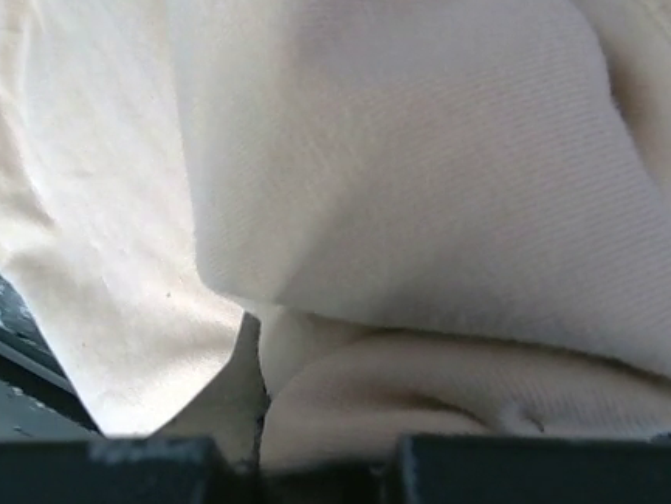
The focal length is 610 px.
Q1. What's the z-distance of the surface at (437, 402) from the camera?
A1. 81 mm.

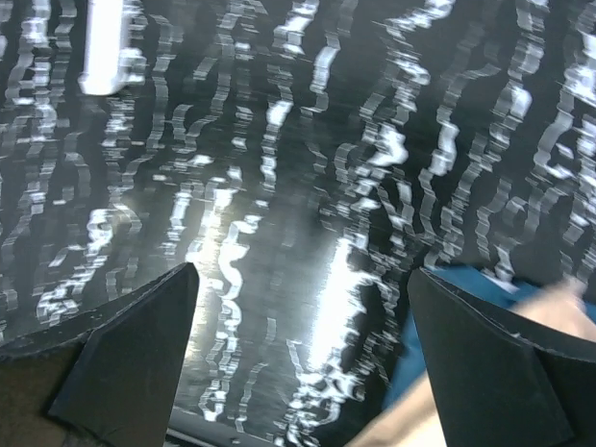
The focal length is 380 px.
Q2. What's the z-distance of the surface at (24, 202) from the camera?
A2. 473 mm.

